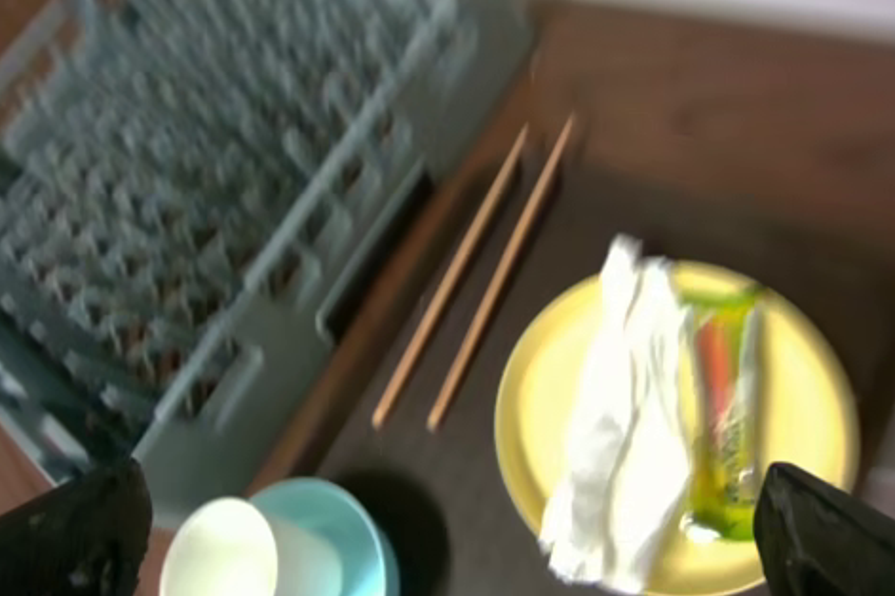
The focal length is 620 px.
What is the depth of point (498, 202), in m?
0.467
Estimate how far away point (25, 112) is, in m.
0.671
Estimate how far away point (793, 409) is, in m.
0.329
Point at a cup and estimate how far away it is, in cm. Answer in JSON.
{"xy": [249, 579], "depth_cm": 31.4}
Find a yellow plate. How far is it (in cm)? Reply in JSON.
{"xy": [806, 422], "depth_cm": 32.2}
